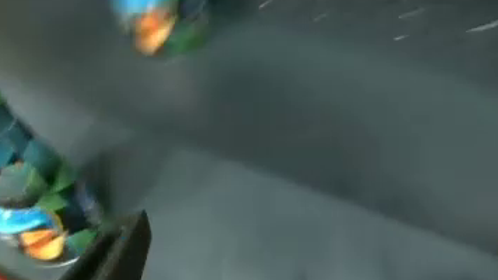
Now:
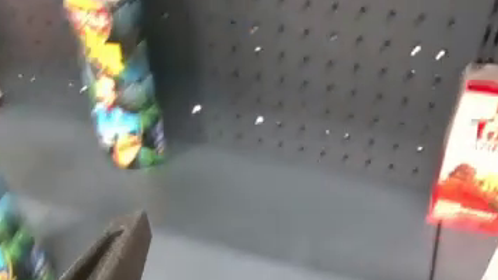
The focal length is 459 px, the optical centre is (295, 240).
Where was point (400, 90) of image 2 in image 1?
out of view
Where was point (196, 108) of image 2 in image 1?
out of view
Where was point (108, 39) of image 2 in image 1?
out of view
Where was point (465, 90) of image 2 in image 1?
out of view
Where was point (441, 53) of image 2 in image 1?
out of view
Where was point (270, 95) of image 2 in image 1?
out of view
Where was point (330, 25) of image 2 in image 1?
out of view
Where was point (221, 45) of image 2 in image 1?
out of view
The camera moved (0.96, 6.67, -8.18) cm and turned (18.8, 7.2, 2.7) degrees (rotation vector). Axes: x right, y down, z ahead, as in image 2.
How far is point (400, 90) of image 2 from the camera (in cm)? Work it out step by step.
Same point in image 1: out of view, so can't triangulate
Depth by eye ≈ 43.7 cm
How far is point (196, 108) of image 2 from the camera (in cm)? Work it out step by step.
Same point in image 1: out of view, so can't triangulate
Depth by eye ≈ 53.0 cm
